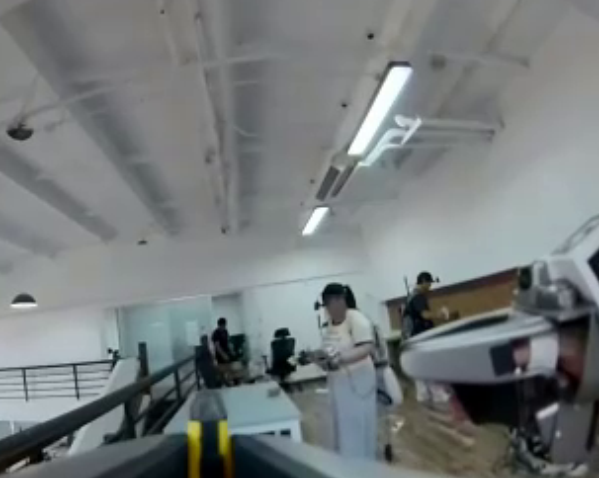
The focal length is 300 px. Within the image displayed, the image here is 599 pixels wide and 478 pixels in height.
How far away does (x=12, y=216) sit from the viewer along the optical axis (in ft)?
11.949

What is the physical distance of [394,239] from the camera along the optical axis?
18.124 ft

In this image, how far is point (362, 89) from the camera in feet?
10.020

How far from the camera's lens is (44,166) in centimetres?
303.9

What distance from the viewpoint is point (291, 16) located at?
87.47 inches

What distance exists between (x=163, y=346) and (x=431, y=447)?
4.758 metres

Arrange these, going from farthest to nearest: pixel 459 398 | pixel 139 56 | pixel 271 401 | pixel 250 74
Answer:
pixel 250 74 → pixel 139 56 → pixel 271 401 → pixel 459 398

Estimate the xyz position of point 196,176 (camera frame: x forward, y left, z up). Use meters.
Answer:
(4.364, 1.513, 0.990)

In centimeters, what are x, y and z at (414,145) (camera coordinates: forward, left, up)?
(317.1, -119.9, 96.9)

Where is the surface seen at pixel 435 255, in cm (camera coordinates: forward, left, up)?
(453.5, -203.3, -20.7)

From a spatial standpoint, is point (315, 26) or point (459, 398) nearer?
point (459, 398)

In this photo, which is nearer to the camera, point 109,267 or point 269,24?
point 269,24

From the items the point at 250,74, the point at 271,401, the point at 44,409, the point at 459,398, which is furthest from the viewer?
the point at 44,409

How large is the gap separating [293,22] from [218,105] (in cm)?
104.4

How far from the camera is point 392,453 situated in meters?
2.323

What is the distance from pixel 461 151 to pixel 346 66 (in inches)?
74.40

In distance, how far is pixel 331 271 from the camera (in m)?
6.032

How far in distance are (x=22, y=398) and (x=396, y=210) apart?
8397 millimetres

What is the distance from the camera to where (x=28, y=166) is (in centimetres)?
289.8

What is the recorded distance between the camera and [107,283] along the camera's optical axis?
4.978m

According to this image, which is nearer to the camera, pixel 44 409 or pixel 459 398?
pixel 459 398

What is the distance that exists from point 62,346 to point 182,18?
19.607 feet

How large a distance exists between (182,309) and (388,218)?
422.2cm
